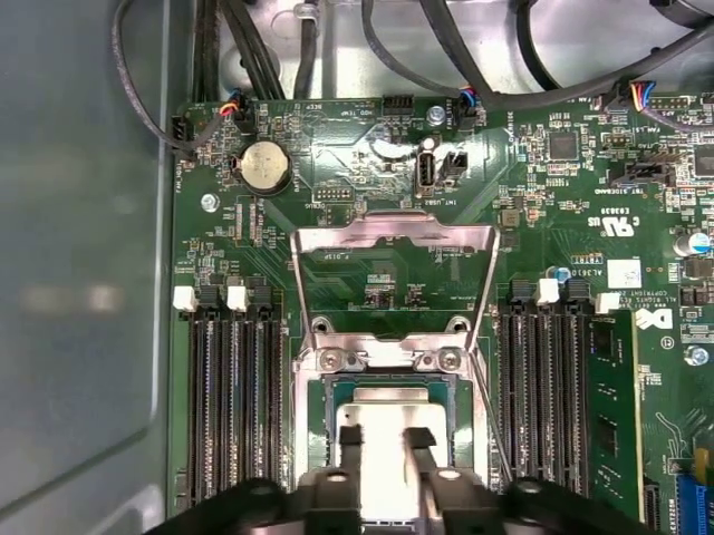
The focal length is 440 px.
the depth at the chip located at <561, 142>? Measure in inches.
7
